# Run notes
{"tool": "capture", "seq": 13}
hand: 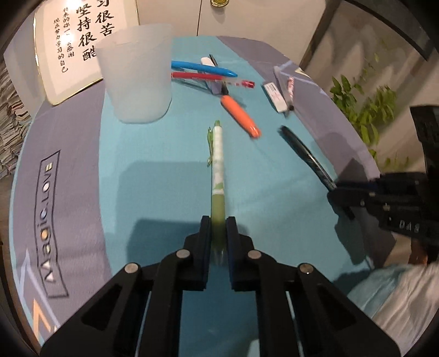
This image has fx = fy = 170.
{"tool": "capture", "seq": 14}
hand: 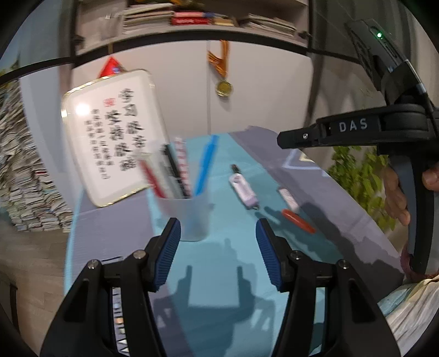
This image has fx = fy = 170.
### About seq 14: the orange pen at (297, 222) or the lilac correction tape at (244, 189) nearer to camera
orange pen

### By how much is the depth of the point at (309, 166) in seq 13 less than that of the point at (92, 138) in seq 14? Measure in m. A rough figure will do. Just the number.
0.07

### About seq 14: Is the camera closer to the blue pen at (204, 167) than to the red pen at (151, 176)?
no

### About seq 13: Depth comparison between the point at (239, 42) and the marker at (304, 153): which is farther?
point at (239, 42)

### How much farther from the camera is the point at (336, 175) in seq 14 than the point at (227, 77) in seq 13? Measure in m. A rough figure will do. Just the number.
0.33

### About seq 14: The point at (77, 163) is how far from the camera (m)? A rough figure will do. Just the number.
0.23

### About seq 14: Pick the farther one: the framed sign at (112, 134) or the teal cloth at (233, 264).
framed sign

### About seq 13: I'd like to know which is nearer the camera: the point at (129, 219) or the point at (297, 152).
point at (129, 219)

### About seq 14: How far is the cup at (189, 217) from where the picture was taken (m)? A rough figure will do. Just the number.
0.20

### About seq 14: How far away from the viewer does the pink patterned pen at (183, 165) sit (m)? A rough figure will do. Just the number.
0.22

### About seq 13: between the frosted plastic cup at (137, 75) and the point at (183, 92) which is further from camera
point at (183, 92)

